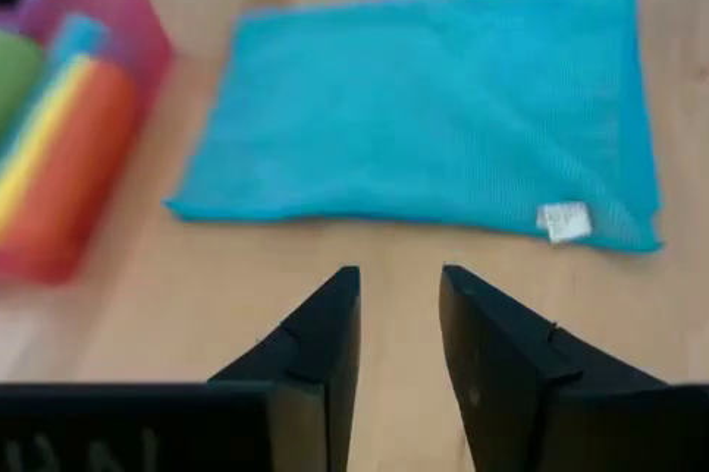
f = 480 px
> Which lies nearer to the arm's fingertips, the white care tag or the orange roll?
the white care tag
